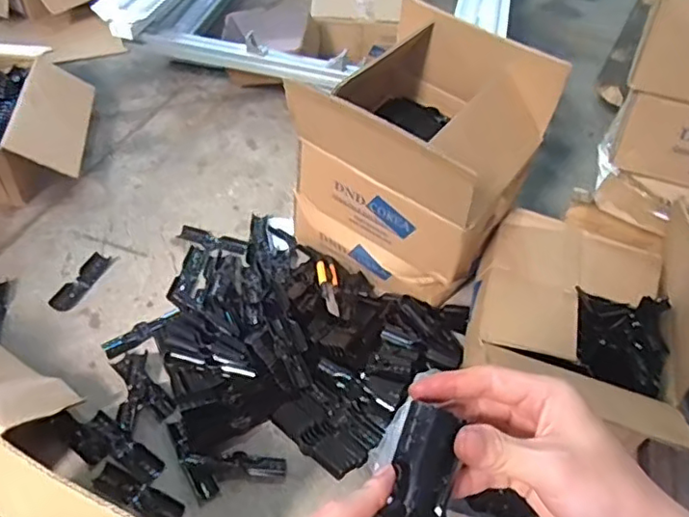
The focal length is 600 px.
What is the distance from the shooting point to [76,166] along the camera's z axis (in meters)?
1.150

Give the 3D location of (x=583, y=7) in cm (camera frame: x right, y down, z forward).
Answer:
(78.0, -81.8, 193.1)

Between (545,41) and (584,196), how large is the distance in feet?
3.011

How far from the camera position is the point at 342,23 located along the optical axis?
1449 mm

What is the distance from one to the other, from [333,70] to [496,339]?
2.313 feet

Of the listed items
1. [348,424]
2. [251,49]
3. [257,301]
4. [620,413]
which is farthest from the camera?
[251,49]

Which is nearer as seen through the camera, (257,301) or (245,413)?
(245,413)

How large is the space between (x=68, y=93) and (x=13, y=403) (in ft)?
2.385

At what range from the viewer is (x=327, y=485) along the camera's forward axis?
829 mm

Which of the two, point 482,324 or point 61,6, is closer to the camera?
point 482,324

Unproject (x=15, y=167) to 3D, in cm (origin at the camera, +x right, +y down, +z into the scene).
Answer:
(-58.5, -16.3, 109.7)

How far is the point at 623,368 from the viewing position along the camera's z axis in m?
0.854

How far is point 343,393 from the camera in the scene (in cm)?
87.9

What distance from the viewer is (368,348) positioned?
92.5cm

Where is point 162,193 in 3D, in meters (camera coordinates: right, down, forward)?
(-0.365, -0.131, 1.225)

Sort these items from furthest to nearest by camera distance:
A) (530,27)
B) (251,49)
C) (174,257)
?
(530,27), (251,49), (174,257)

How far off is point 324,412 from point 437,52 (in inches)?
23.83

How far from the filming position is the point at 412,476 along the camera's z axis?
0.328 metres

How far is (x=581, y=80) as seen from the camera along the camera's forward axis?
1569mm

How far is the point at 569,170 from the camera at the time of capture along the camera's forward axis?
135.0 centimetres

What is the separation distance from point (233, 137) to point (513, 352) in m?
0.815

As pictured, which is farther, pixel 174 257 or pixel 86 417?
pixel 174 257

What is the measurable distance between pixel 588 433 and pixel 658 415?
462 mm
